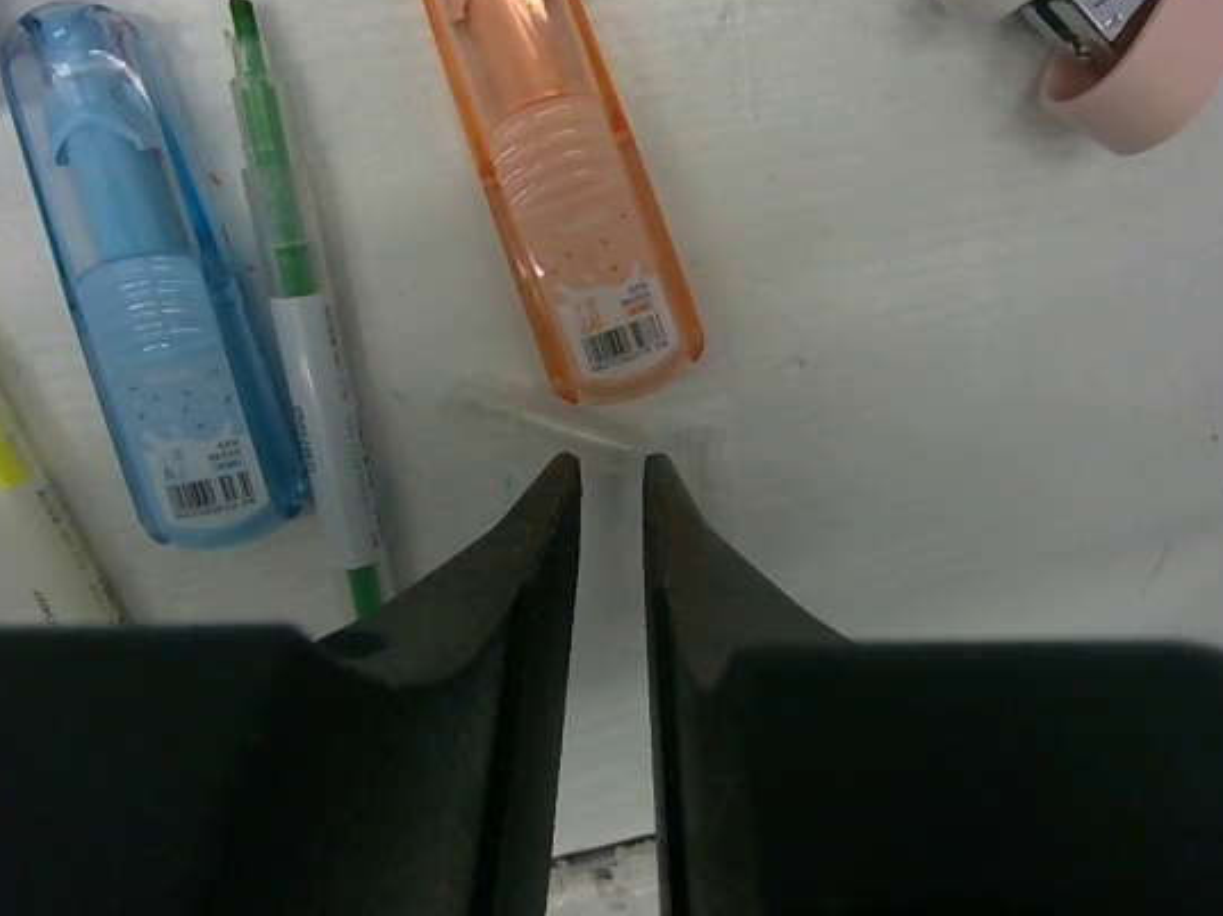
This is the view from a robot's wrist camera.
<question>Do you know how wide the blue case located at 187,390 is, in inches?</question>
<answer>Around 1.0 inches, I'd say.</answer>
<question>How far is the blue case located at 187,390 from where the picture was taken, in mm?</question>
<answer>About 138 millimetres.</answer>
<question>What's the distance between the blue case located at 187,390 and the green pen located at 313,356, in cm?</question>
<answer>Estimated: 1.9 centimetres.</answer>
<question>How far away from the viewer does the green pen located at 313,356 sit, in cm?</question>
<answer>Approximately 14.4 centimetres.</answer>
